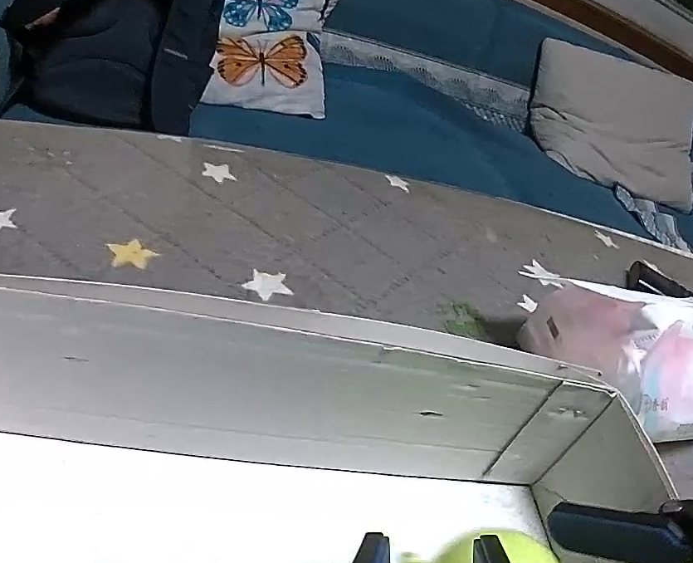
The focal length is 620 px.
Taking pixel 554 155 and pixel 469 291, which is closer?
pixel 469 291

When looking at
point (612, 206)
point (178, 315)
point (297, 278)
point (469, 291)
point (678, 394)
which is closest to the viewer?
point (178, 315)

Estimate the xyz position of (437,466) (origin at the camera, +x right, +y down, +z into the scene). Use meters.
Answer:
(0.037, 0.075, 0.242)

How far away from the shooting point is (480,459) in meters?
0.244

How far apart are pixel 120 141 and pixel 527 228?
1.039 feet

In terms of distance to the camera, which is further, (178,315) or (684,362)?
(684,362)

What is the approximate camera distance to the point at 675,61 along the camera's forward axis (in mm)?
2214

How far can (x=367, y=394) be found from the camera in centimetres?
21.4

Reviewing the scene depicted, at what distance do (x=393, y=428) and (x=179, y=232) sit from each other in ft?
0.579

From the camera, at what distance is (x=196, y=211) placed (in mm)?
357

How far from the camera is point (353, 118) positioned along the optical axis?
1.430 meters

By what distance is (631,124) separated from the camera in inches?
68.79

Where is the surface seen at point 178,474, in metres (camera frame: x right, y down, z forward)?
(-0.063, 0.068, 0.214)

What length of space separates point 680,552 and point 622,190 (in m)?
1.717

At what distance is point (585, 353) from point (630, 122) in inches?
68.03

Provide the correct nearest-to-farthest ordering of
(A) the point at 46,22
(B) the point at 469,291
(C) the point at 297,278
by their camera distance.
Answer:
(C) the point at 297,278
(B) the point at 469,291
(A) the point at 46,22

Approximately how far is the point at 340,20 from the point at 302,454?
5.186 ft

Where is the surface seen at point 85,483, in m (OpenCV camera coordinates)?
(-0.096, 0.067, 0.198)

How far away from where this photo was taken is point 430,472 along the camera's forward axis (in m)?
0.245

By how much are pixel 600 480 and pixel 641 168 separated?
177.8cm

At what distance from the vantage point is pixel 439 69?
1.714 meters

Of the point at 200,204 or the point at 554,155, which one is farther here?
the point at 554,155

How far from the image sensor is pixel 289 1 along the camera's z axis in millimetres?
1347
